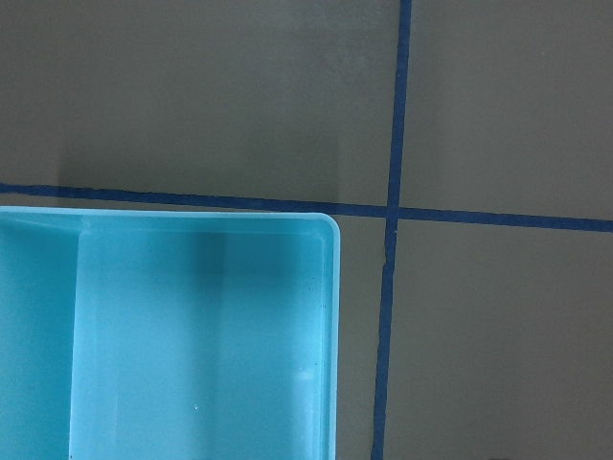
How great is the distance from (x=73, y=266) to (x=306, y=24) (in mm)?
306

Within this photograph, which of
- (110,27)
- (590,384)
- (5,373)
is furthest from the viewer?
(110,27)

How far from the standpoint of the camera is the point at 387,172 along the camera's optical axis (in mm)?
399

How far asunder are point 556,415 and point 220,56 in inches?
17.28

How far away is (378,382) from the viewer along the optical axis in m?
0.39

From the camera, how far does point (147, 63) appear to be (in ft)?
1.35

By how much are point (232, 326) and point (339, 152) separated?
0.18 meters

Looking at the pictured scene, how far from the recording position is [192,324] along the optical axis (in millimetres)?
398

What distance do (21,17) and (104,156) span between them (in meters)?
0.16

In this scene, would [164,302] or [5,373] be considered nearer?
[5,373]

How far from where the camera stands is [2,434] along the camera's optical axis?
1.056ft

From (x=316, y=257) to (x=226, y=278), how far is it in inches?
3.28

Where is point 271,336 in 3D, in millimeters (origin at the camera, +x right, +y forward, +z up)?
(-32, 395, -97)

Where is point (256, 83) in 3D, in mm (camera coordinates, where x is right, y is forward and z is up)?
(-47, 407, 133)

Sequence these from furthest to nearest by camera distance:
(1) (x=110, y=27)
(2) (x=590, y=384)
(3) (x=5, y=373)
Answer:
(1) (x=110, y=27) > (2) (x=590, y=384) > (3) (x=5, y=373)

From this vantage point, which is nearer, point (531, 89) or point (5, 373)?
point (5, 373)

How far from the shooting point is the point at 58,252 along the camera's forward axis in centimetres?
38.0

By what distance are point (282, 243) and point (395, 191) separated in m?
0.11

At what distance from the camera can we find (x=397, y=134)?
1.313 ft

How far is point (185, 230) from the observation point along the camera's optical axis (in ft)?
1.29

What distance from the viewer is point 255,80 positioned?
40.7 centimetres

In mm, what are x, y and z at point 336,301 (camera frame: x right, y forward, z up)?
(19, 295, -48)
